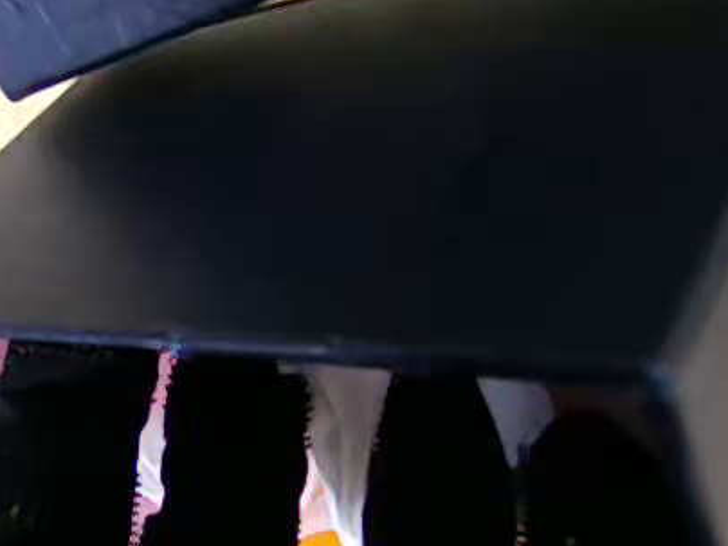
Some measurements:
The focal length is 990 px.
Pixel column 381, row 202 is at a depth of 102 millimeters.
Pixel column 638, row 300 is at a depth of 78 millimeters.
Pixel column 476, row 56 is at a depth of 119 millimeters.
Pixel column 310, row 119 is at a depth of 123 millimeters.
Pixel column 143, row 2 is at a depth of 140 millimeters.
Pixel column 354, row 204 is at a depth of 104 millimeters.
